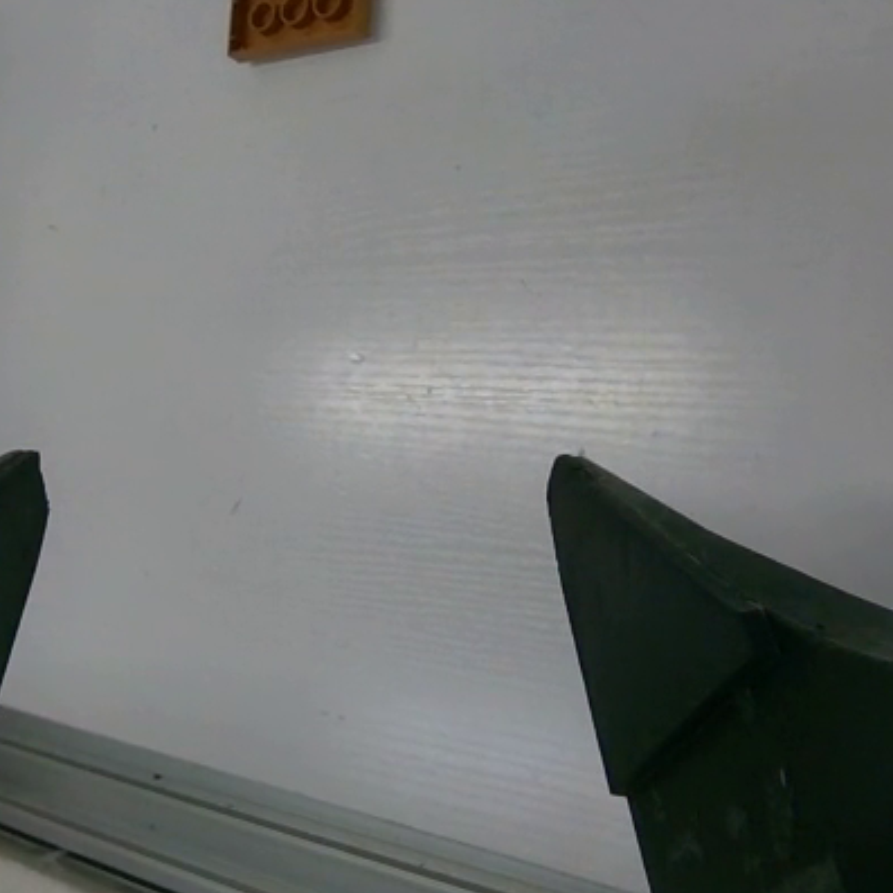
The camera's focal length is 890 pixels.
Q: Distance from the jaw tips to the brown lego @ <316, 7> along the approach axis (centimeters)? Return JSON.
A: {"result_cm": 25.4}
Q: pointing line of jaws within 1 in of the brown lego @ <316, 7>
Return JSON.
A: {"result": false}
